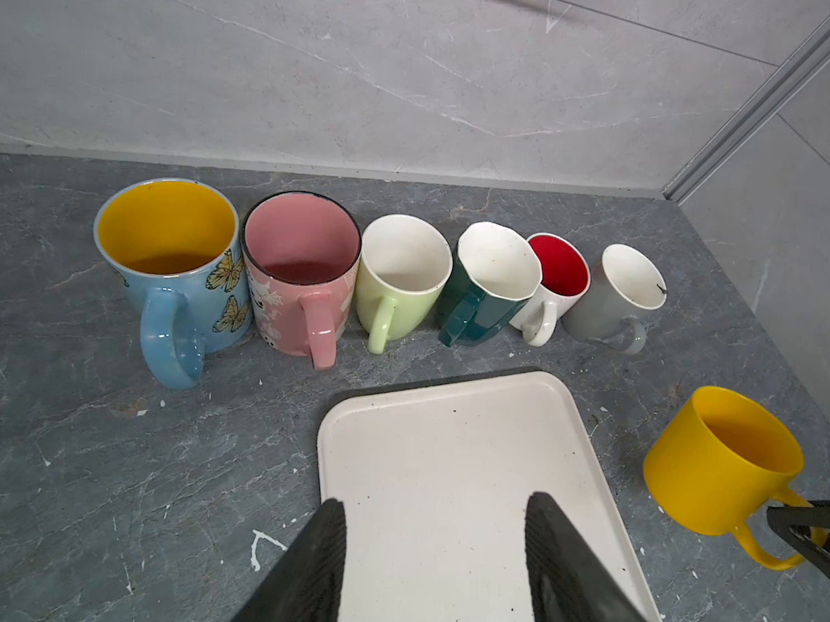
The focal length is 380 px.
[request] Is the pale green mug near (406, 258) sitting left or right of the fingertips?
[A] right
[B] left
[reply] B
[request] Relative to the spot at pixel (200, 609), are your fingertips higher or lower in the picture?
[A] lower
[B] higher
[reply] B
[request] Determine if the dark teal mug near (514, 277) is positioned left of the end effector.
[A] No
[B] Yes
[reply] A
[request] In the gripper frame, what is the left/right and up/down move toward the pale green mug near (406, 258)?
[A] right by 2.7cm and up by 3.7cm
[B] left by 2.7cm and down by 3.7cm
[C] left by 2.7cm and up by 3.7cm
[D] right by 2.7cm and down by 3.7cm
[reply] B
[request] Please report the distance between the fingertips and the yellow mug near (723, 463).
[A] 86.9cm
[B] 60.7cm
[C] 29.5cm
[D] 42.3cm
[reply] C
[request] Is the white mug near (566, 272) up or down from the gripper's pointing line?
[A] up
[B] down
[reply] B
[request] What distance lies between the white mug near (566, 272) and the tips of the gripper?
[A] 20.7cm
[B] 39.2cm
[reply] B
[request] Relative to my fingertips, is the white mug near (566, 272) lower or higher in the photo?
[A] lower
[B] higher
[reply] B
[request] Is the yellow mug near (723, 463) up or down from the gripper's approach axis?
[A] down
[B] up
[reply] A
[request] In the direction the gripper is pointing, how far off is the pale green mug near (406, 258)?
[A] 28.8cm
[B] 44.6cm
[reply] A
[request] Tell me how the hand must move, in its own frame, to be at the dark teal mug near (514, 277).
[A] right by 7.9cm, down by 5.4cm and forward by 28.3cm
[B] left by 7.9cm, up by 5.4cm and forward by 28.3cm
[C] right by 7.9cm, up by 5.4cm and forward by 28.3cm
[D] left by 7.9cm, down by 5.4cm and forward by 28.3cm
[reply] A
